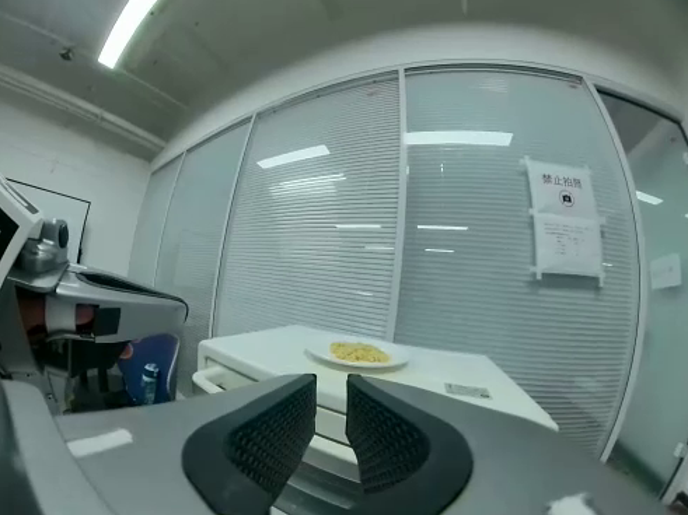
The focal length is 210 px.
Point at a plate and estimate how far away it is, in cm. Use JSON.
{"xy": [398, 351], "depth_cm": 29.6}
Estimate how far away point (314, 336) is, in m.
0.38
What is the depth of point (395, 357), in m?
0.27
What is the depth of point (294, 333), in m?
0.39
